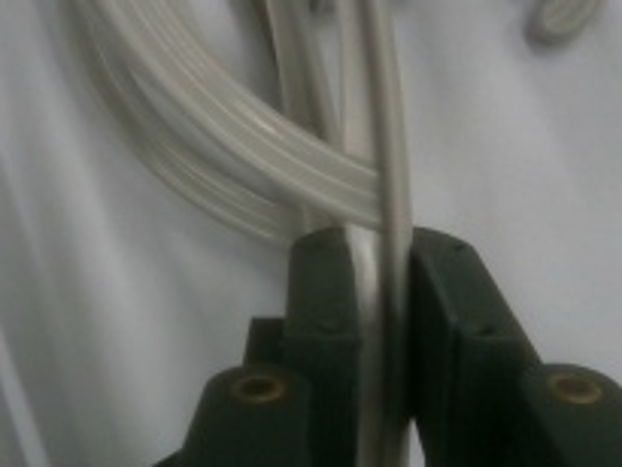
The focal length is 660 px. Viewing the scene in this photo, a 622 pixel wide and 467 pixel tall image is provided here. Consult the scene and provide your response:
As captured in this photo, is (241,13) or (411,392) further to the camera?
(241,13)

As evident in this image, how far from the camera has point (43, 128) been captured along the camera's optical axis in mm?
148

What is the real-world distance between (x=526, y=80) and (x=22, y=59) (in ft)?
0.39

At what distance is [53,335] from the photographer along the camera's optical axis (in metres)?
0.14

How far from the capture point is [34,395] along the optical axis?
13.9cm

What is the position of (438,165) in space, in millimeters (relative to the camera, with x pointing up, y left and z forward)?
(16, -31, 158)

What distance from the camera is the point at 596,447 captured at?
0.06m

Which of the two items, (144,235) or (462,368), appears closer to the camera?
(462,368)

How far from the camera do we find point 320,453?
7.4cm

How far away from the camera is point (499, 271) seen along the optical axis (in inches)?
6.13

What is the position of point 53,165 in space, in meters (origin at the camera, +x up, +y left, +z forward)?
(0.015, 0.057, 0.147)

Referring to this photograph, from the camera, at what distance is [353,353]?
0.241ft

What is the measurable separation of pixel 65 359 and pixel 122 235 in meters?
0.03

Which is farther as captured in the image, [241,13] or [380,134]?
[241,13]

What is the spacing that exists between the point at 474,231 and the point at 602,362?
43 mm

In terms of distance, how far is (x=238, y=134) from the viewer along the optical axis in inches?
3.78

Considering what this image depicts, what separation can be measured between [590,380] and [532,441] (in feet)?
0.04
